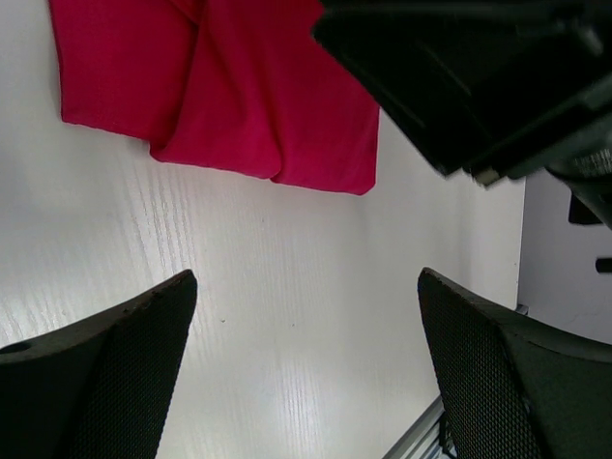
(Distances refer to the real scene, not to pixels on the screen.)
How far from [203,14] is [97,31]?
5.4 cm

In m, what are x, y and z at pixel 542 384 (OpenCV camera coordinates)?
(0.044, 0.029, 0.068)

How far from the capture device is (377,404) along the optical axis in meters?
0.42

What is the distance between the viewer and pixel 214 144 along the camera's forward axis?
0.21m

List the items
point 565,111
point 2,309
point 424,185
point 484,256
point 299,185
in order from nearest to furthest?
point 565,111, point 2,309, point 299,185, point 424,185, point 484,256

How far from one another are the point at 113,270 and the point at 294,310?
147 millimetres

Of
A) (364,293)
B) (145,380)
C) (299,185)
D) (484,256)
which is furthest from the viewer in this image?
(484,256)

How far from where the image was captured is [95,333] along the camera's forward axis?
84 mm

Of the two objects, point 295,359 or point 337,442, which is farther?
point 337,442

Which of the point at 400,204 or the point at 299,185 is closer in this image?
the point at 299,185

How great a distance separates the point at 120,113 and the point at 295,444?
300 millimetres

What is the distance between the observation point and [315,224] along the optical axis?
1.015 ft

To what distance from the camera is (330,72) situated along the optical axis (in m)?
0.26

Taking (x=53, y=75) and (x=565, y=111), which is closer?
(x=565, y=111)

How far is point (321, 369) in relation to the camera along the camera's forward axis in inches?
13.47

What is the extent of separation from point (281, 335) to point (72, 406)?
23.7 centimetres

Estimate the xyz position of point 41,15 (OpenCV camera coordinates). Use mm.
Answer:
(-118, -95, 167)

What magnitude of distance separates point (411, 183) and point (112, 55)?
1.004ft

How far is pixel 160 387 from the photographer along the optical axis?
0.11 metres

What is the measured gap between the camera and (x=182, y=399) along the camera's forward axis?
9.60 inches

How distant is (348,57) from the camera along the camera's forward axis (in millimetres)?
136

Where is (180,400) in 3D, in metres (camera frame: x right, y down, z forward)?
(-0.082, 0.111, 0.243)

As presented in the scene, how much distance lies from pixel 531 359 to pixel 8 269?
20.5 cm
